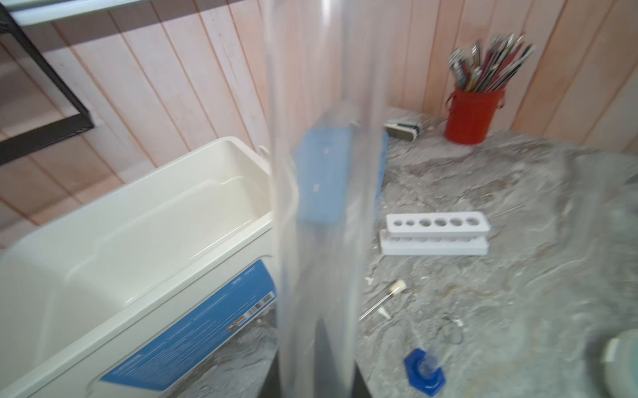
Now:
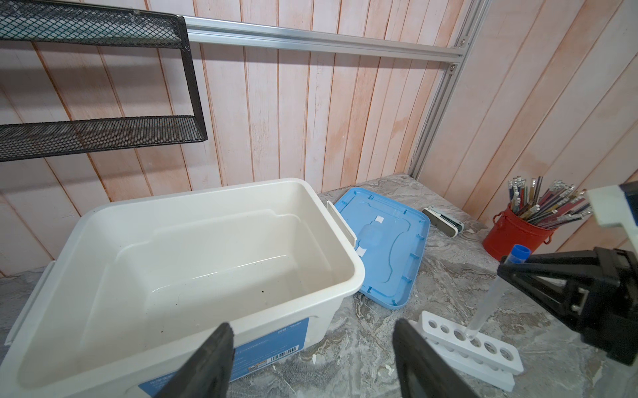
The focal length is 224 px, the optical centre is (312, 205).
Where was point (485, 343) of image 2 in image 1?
[451, 220]
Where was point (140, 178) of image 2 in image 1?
[71, 202]
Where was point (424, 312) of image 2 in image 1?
[388, 216]
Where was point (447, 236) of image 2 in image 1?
[407, 142]
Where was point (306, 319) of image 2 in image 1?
[259, 262]
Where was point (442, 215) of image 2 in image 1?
[398, 124]
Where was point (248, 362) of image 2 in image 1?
[220, 322]
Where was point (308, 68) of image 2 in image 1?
[199, 16]
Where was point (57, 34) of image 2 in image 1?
out of view
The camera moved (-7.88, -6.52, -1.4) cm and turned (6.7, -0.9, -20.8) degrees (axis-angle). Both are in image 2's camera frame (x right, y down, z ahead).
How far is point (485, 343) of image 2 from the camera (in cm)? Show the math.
In image 1: (451, 220)
Lens distortion: small, but non-square pixels can throw off triangulation
Depth ≈ 35.0 cm
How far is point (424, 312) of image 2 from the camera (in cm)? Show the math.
In image 1: (388, 216)
Lens distortion: small
Corrected for the turn = (388, 216) rotated by (-6.7, 0.9, 20.8) degrees = (380, 270)
Parallax in x = 380 - 424 = -44 px
Pixels from centre = 380 - 312 = 68 px
Depth = (focal length · move right - pixels from centre · move ahead) / parallax = (224 · (-7.88) - 68 · (-1.4)) / (-44) = (-1765.12 - (-95.2)) / (-44) = -1669.92 / (-44) = 38.0 cm
